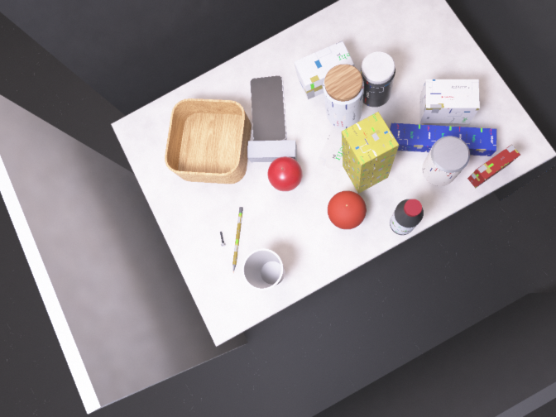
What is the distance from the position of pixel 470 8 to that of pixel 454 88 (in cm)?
38.4

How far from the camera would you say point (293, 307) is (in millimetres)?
1566

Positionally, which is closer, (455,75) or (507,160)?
(507,160)

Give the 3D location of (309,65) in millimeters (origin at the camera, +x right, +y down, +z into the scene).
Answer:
(67, -308, 955)

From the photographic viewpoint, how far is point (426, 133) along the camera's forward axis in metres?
0.915

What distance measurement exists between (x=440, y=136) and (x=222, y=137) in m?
0.481

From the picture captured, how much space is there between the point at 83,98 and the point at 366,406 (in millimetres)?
1572

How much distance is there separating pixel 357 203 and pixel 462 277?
2.690ft

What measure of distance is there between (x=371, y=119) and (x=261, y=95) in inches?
13.62

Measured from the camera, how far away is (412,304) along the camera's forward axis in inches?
59.26

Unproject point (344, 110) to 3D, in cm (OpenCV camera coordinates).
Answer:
(13.4, -19.7, 88.6)

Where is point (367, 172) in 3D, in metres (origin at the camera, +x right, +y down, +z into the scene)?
(0.167, -0.067, 0.818)

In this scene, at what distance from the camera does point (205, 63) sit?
124.5cm

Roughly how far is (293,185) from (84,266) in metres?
0.418

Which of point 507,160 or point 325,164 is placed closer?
point 507,160

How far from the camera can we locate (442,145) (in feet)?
2.739

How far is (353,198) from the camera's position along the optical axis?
2.893 feet

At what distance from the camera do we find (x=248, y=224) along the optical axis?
3.201 feet

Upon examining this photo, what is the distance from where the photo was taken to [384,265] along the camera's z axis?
1.546 metres

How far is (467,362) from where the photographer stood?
107.7cm

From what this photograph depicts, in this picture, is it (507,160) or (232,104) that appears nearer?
(507,160)
